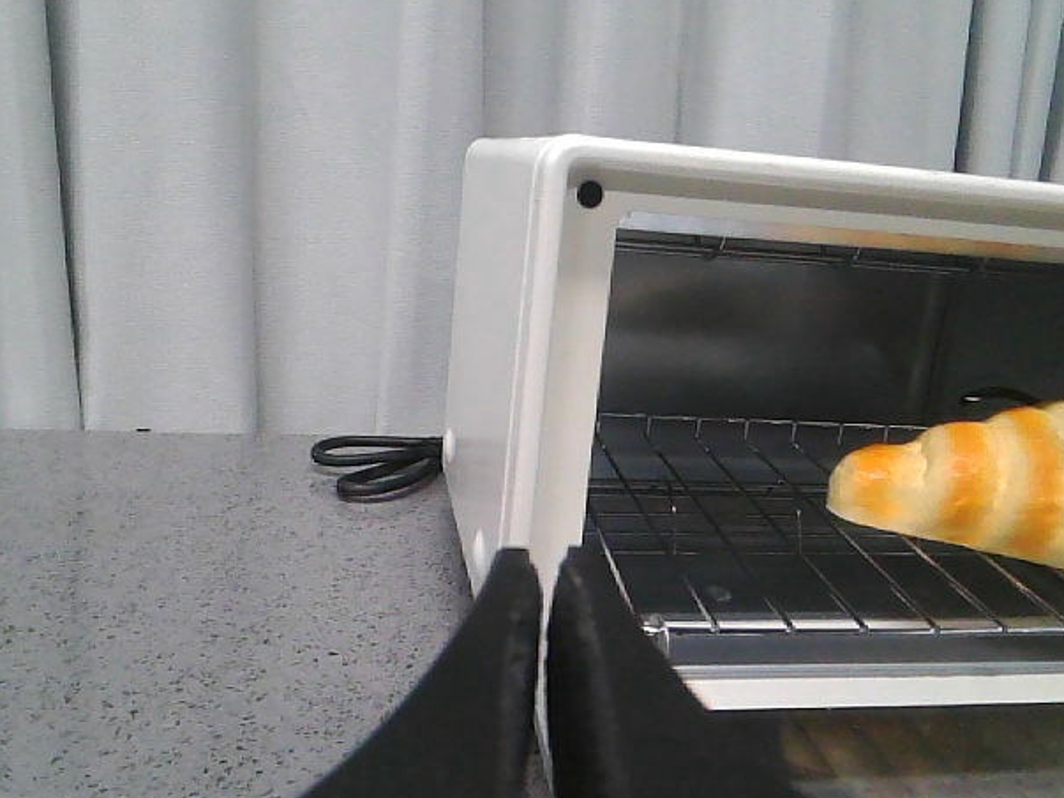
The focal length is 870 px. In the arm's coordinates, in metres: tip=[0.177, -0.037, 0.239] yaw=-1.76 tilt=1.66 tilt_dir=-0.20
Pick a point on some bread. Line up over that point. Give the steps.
Bread: at (1017, 482)
Going straight down, the gripper lands: below the picture
Error right in the picture ≈ 0.159 m
Error up in the picture ≈ 0.164 m
Picture right, in the arm's axes = (cos(yaw), sin(yaw)) = (cos(-1.76), sin(-1.76)) = (-0.188, -0.982)
Picture up, in the arm's axes = (-sin(yaw), cos(yaw)) = (0.982, -0.188)
Move = error right × picture right + error up × picture up = 0.159 × (-0.188, -0.982) + 0.164 × (0.982, -0.188) = (0.131, -0.187) m
New position = tip + move = (0.177, -0.037) + (0.131, -0.187) = (0.308, -0.224) m
Distance to move = √(0.131² + (-0.187)²) = 0.228 m
Lined up to begin with (within 0.02 m)? 0.228 ≥ 0.02, so no
